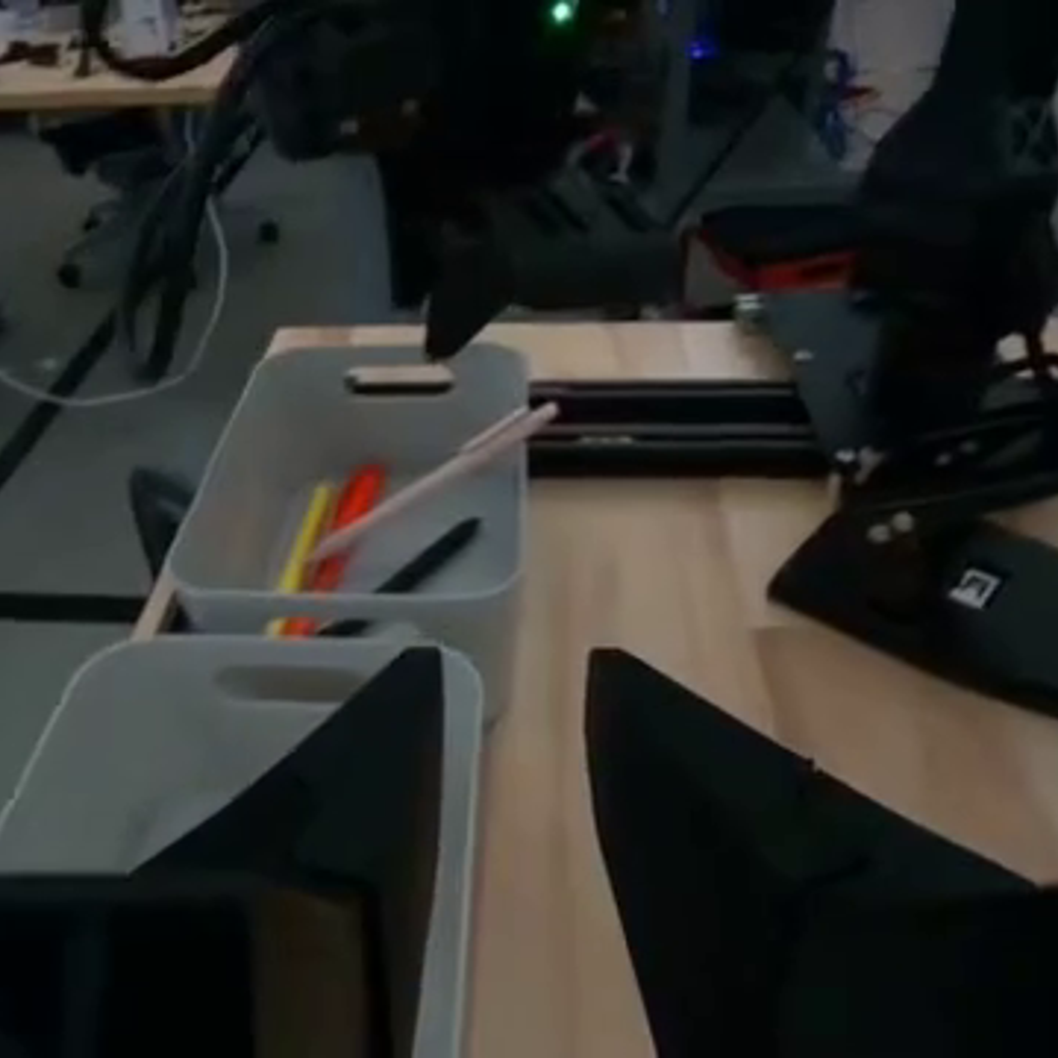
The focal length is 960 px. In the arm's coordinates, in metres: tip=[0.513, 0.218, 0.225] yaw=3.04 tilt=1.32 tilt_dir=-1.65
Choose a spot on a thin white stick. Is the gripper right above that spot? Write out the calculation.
Thin white stick: pixel (474, 456)
Spot straight below the gripper: below the picture
Offset right in the picture: about -0.013 m
Offset up in the picture: about 0.320 m
Picture right, in the arm's axes = (cos(yaw), sin(yaw)) = (cos(3.04), sin(3.04)) = (-0.995, 0.101)
Picture up, in the arm's axes = (-sin(yaw), cos(yaw)) = (-0.101, -0.995)
Move = offset right * picture right + offset up * picture up = -0.013 * (-0.995, 0.101) + 0.320 * (-0.101, -0.995) = (-0.019, -0.320) m
Target = tip + move = (0.513, 0.218) + (-0.019, -0.320) = (0.494, -0.102) m
Distance to move = sqrt((-0.019)^2 + (-0.320)^2) = 0.321 m
Lined up (within 0.02 m)? 0.321 >= 0.02, so no
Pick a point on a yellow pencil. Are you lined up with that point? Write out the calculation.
Yellow pencil: pixel (324, 501)
Spot straight below the gripper: below the picture
Offset right in the picture: about -0.094 m
Offset up in the picture: about 0.352 m
Picture right, in the arm's axes = (cos(yaw), sin(yaw)) = (cos(3.04), sin(3.04)) = (-0.995, 0.101)
Picture up, in the arm's axes = (-sin(yaw), cos(yaw)) = (-0.101, -0.995)
Move = offset right * picture right + offset up * picture up = -0.094 * (-0.995, 0.101) + 0.352 * (-0.101, -0.995) = (0.058, -0.360) m
Target = tip + move = (0.513, 0.218) + (0.058, -0.360) = (0.571, -0.142) m
Distance to move = sqrt(0.058^2 + (-0.360)^2) = 0.365 m
Lined up (within 0.02 m)? 0.365 >= 0.02, so no
